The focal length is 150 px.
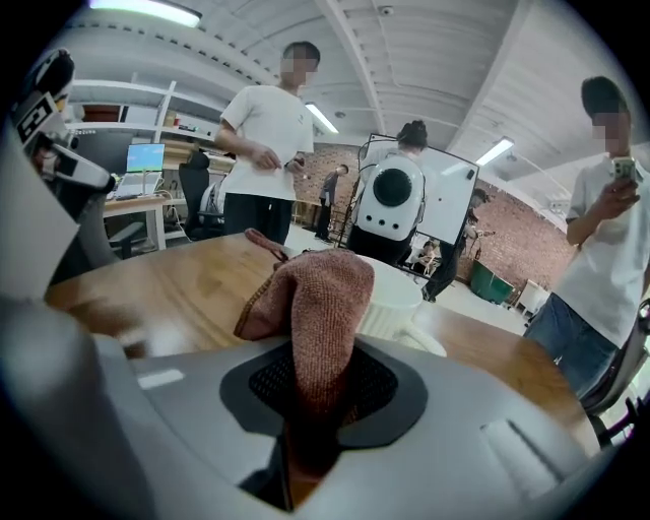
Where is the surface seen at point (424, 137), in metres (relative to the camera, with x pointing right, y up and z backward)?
(0.627, 0.776, -0.746)

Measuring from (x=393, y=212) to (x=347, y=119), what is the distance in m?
3.643

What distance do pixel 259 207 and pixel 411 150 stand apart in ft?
3.198

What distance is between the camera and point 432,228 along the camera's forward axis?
138.9cm

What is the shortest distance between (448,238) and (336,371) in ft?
5.907

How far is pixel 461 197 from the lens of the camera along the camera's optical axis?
3.924 ft

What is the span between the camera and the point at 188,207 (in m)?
1.059

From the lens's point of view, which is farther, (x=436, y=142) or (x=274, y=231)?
(x=436, y=142)

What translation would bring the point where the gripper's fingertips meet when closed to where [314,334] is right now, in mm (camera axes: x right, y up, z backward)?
(0, 12, 31)

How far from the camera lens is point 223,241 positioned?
35.4 cm

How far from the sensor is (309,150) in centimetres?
79.7

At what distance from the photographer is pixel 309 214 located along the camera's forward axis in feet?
13.893

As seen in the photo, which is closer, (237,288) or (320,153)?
(237,288)

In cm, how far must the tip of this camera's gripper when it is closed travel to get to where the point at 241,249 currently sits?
31.4

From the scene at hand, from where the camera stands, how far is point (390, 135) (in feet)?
9.923

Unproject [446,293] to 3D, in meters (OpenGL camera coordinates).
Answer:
(2.074, -0.629, -2.248)

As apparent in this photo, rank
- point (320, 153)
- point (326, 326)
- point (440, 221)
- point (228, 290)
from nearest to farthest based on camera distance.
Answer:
point (326, 326)
point (228, 290)
point (440, 221)
point (320, 153)

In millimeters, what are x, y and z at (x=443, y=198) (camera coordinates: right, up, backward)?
(1167, 589, -1274)

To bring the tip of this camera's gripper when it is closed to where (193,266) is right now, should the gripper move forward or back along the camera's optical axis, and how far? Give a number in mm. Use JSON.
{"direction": "forward", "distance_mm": 124}

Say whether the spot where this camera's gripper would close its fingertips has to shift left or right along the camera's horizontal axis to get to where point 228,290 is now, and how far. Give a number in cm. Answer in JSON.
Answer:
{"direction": "left", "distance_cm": 14.6}

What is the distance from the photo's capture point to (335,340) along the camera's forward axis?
0.243 feet

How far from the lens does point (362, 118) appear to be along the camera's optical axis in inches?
105.00

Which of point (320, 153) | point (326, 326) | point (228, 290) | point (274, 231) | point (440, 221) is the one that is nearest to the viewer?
point (326, 326)

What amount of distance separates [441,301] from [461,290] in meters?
1.129

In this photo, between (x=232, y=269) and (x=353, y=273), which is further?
(x=232, y=269)

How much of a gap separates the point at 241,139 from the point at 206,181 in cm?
115.9
